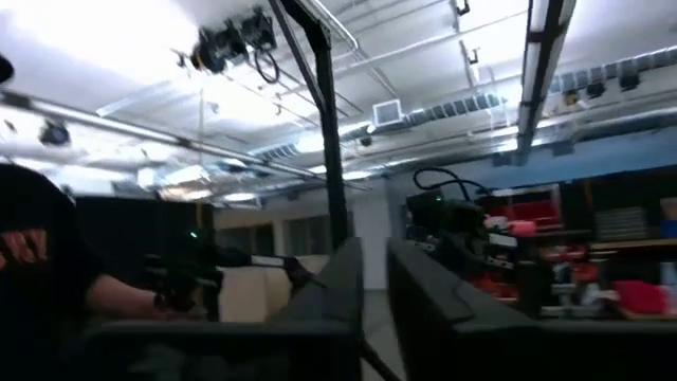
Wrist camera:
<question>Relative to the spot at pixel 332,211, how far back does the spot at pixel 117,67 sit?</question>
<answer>about 2.11 m</answer>
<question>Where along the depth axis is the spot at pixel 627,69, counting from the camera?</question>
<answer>about 3.53 m</answer>
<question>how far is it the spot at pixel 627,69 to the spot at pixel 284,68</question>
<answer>about 3.56 m</answer>
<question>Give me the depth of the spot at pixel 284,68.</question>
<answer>about 3.40 m</answer>
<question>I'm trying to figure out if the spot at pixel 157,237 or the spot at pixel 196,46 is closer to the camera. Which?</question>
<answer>the spot at pixel 157,237</answer>
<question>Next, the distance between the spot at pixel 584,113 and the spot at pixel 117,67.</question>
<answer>about 5.02 m</answer>
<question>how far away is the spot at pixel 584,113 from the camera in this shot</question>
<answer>about 4.10 m</answer>
